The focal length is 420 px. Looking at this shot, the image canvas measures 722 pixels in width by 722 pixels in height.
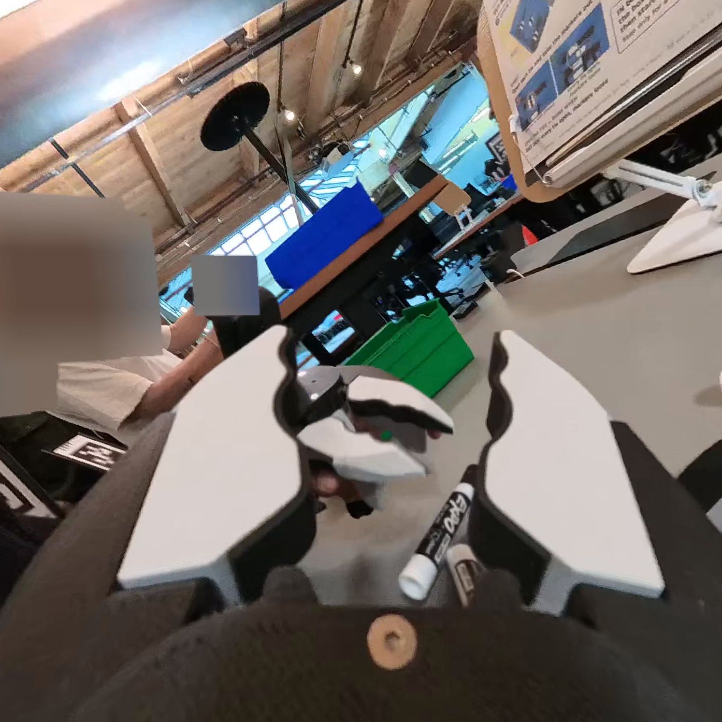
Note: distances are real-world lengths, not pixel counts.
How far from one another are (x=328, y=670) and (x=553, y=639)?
0.027 meters

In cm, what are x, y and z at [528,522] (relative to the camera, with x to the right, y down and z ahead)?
(2.8, 2.7, 6.8)

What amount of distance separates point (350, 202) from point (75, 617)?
3.109 ft

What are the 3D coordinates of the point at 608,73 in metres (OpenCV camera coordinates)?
(0.204, -0.236, 0.319)

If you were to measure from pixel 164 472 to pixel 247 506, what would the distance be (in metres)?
0.019

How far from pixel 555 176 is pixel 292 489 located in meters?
0.434

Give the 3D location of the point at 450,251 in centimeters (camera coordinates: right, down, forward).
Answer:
(75.8, -90.6, 335.7)

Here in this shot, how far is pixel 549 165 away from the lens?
409 millimetres

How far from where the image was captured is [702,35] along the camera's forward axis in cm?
25.4

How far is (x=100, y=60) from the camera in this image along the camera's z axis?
2.213m

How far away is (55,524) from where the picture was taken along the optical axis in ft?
1.249

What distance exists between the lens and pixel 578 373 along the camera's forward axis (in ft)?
1.176

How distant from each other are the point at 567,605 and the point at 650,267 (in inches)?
18.04

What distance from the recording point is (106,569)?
0.065 metres

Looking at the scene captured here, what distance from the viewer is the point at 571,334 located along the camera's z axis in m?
0.427

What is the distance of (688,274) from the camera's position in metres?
0.352

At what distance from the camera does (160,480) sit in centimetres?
7.9

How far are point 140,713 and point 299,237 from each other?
3.107ft
